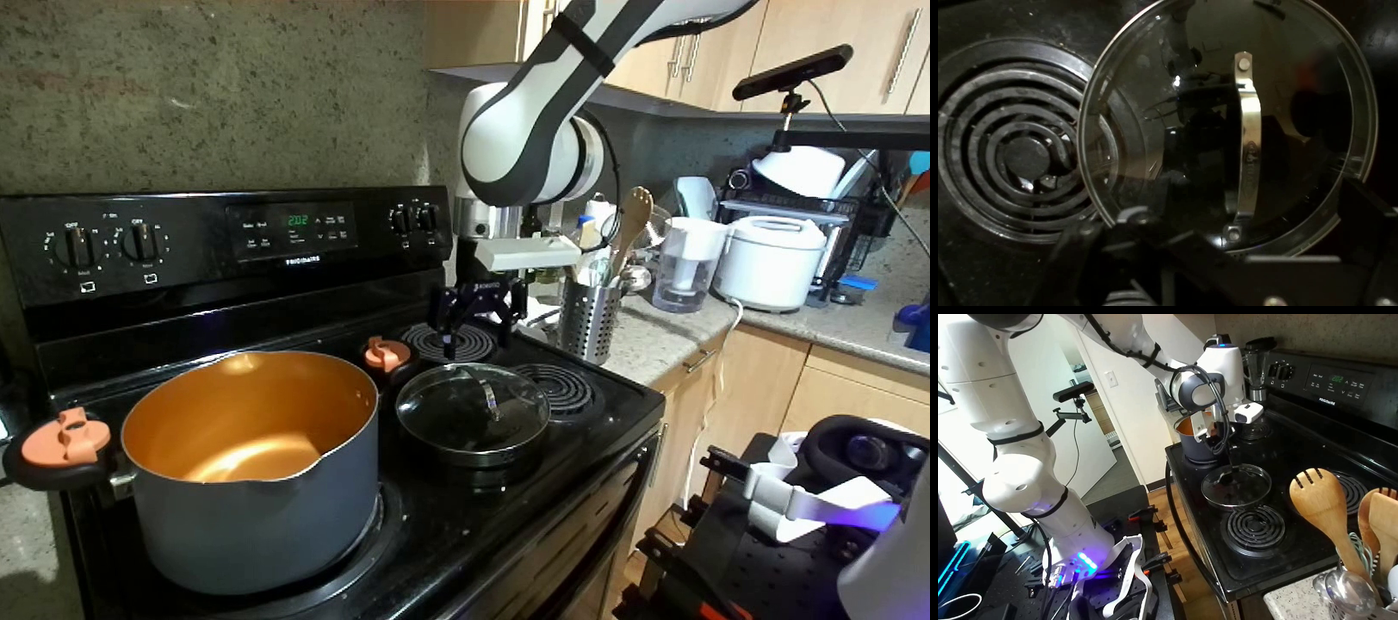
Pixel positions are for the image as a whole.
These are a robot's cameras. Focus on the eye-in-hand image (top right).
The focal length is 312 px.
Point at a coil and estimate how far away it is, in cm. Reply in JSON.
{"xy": [1026, 157], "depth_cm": 24.8}
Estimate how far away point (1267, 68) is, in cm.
23.6
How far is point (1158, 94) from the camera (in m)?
0.239
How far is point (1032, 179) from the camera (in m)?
0.254
